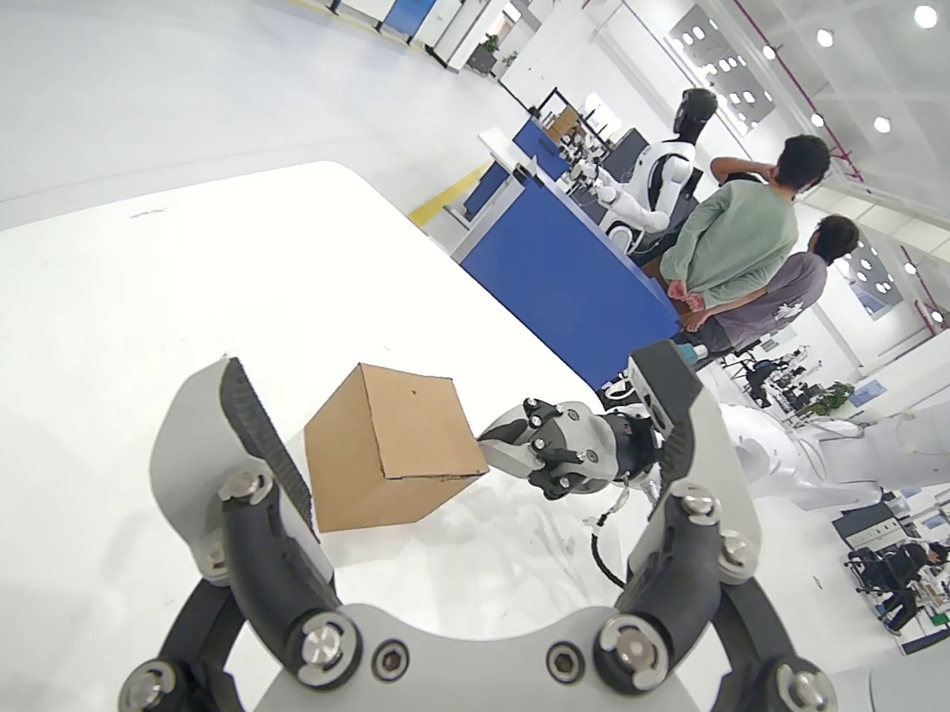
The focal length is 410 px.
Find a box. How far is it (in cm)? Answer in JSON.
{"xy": [389, 448], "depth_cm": 23.6}
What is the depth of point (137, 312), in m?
0.266
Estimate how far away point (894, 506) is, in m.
4.610
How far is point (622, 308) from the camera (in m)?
1.185
